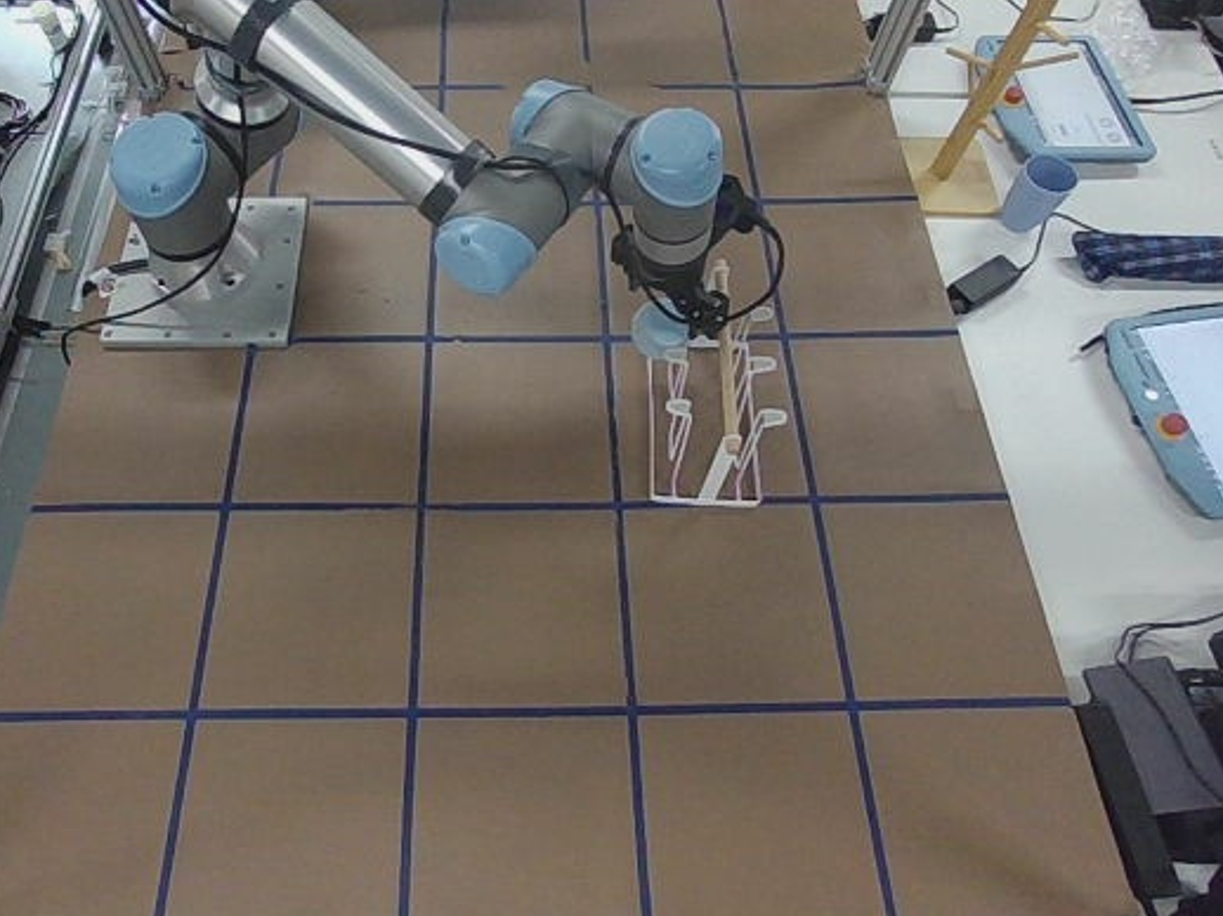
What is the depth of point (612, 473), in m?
1.082
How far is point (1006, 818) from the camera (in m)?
0.888
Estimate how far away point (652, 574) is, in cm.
101.7
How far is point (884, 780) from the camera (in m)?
0.907
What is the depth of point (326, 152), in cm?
134.6
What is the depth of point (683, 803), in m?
0.898
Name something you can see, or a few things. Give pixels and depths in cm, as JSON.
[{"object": "plaid blue pencil case", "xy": [1129, 256], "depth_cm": 129.2}, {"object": "blue cup on desk", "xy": [1044, 182], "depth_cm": 130.1}, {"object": "wooden mug tree stand", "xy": [962, 171], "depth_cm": 140.1}, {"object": "black power adapter", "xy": [980, 284], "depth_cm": 128.5}]
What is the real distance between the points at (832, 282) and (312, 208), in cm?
75.7
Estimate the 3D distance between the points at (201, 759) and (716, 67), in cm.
124.8
